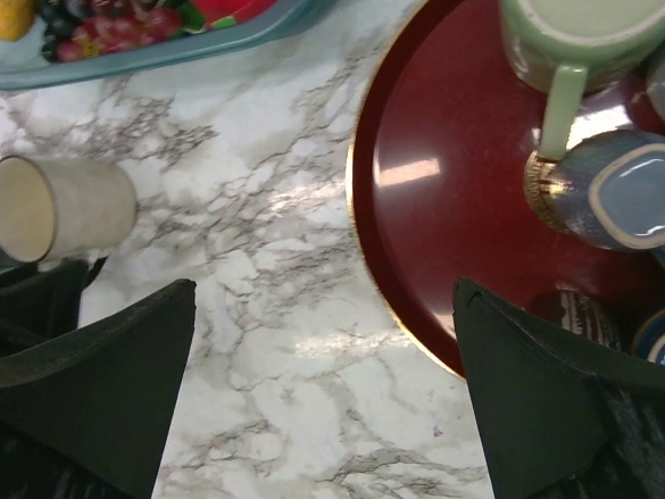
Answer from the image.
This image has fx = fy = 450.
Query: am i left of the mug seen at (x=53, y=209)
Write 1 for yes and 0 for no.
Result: 0
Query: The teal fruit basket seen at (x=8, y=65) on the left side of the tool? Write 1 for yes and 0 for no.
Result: 1
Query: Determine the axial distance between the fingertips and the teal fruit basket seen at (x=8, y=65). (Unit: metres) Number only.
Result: 0.274
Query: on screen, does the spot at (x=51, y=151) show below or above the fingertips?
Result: above
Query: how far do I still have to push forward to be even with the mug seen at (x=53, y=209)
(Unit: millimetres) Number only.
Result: 154
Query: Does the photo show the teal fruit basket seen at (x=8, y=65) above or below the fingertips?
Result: above
